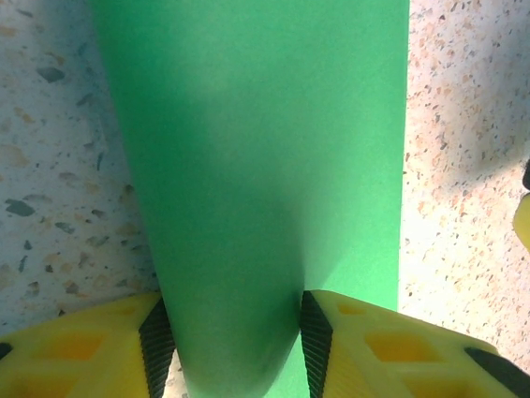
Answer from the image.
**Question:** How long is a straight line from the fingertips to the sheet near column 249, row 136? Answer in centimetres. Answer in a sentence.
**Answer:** The gap between the jaw tips and the sheet near column 249, row 136 is about 4.5 centimeters.

